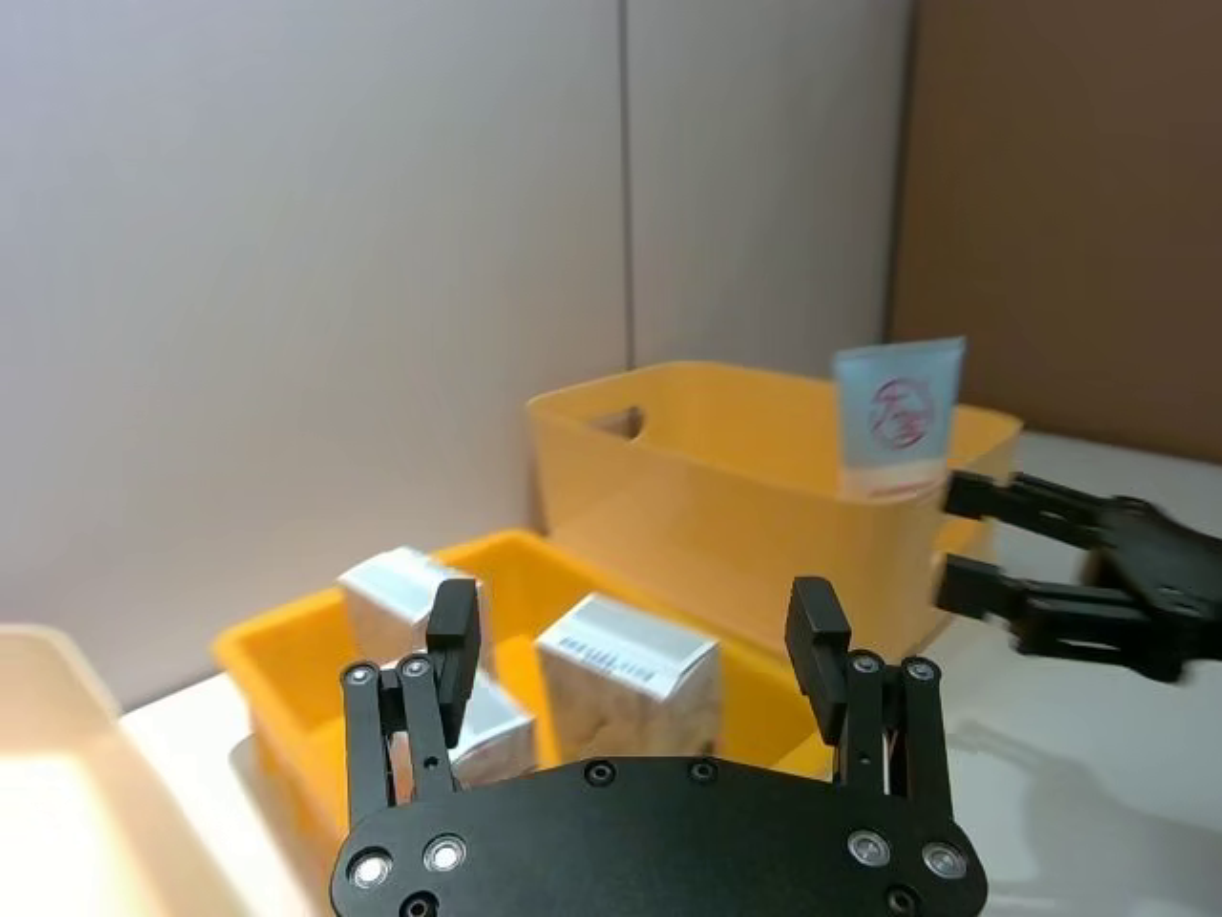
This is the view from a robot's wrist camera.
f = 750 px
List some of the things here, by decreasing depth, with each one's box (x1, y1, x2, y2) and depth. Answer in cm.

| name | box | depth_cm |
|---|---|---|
| yellow plastic bin | [529, 363, 1022, 657] | 43.0 |
| light blue tube | [834, 338, 966, 499] | 41.3 |
| yellow plastic bin | [214, 531, 831, 867] | 37.0 |
| beige plastic bin | [0, 625, 242, 917] | 32.7 |
| white small box | [338, 546, 493, 671] | 31.9 |
| white small box | [537, 594, 722, 760] | 26.7 |
| white small box | [390, 671, 537, 802] | 23.7 |

